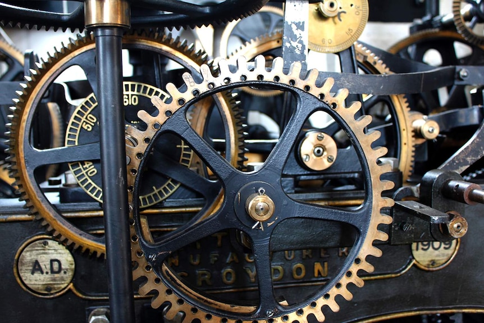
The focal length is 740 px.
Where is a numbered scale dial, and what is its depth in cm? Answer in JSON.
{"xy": [91, 134], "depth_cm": 115.4}
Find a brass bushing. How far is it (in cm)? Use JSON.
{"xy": [318, 150], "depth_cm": 116.9}
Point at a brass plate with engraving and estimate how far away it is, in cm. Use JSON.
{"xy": [44, 267], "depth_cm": 114.7}
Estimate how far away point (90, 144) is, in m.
1.13
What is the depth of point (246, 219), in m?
1.04
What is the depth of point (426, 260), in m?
1.24
